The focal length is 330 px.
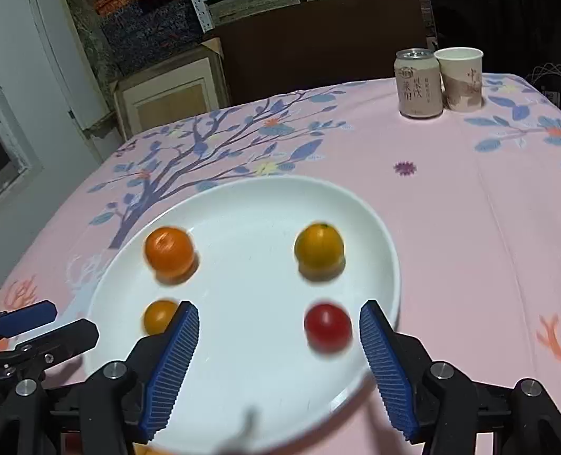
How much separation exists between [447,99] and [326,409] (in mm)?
442

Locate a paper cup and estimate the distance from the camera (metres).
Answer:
(460, 77), 0.356 metres

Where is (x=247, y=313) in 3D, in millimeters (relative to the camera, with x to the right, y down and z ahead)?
(-26, 66, 243)

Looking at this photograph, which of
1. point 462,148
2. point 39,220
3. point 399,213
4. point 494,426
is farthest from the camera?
point 39,220

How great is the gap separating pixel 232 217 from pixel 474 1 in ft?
3.779

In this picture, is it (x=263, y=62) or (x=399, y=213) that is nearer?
(x=399, y=213)

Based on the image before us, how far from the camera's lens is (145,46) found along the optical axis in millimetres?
1366

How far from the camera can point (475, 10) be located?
2.597ft

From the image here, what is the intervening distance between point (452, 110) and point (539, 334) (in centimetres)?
35.4

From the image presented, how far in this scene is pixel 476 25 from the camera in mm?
825

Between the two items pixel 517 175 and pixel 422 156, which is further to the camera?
pixel 422 156

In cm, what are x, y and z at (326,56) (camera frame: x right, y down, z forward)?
(17.9, -67.3, 114.5)

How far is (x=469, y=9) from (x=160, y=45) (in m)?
1.382

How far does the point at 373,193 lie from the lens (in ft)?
1.047

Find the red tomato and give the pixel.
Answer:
(327,325)

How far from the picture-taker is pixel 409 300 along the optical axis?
0.219m

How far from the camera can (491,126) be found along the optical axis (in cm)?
34.4

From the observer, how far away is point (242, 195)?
328 mm

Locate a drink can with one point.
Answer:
(417, 82)

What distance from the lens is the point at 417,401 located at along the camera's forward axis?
68 mm
